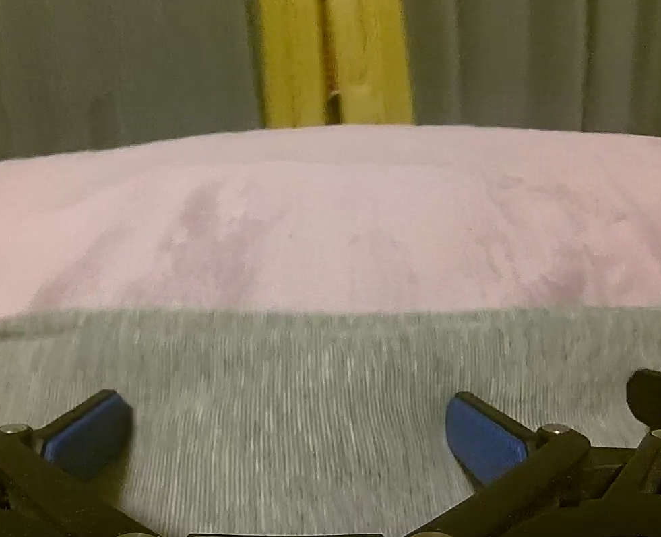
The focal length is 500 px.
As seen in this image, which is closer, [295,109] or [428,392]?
[428,392]

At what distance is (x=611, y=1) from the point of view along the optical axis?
3.058 ft

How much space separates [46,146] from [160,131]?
11.91 inches

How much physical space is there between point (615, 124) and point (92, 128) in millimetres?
1265

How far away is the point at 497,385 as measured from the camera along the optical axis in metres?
0.140

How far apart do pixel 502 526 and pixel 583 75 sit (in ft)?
4.015

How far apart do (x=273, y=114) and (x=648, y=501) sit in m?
1.080

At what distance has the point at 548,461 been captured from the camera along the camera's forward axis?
0.086 metres

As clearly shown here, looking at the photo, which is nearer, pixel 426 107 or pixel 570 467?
pixel 570 467

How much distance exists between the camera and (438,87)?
1056mm

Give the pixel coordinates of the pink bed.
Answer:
(281,216)

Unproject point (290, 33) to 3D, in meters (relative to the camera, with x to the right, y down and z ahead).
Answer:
(-0.076, -0.479, 0.961)

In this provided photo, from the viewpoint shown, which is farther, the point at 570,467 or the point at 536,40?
the point at 536,40

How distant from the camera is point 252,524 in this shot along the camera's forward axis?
0.111 m

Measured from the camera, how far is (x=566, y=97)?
1.064 meters

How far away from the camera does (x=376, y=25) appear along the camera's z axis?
0.938 metres

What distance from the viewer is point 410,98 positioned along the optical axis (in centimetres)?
102.7

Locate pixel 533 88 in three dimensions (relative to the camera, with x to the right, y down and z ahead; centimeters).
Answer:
(46.9, -41.1, 105.5)

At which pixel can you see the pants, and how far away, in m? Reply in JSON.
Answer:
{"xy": [281, 391], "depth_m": 0.144}
